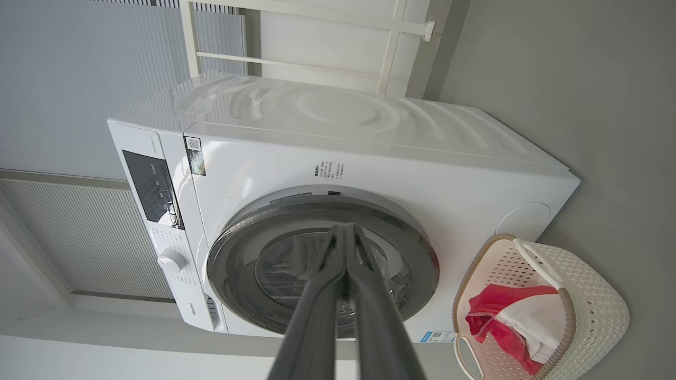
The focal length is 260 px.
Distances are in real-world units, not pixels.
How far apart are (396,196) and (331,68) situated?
88.8 centimetres

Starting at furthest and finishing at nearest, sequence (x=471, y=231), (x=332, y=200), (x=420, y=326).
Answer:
(x=420, y=326), (x=471, y=231), (x=332, y=200)

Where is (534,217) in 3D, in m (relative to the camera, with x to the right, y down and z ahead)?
(0.361, 0.013, 0.465)

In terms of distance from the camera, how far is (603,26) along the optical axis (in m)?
0.46

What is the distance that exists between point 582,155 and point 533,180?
0.18 metres

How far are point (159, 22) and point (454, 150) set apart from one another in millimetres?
1265

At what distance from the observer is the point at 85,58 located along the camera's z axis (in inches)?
42.30

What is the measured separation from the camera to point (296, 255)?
1.675 feet

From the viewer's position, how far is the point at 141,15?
3.267 ft

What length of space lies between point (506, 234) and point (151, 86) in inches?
56.48

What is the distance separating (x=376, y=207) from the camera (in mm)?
425

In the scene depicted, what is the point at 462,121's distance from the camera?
0.63m

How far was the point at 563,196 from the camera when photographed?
1.481ft

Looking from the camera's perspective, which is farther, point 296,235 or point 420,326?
point 420,326

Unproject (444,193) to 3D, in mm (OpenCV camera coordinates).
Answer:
(187, -30, 451)

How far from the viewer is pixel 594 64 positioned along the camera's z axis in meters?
0.48

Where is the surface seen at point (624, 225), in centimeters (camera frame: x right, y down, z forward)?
(49.1, 2.5, 41.8)

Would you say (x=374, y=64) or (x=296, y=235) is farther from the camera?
(x=374, y=64)

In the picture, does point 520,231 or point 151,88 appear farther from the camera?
point 151,88

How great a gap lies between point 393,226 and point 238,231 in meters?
0.26

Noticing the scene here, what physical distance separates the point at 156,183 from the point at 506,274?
0.69 metres

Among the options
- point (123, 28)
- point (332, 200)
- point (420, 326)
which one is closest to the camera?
point (332, 200)

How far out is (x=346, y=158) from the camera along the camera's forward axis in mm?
427
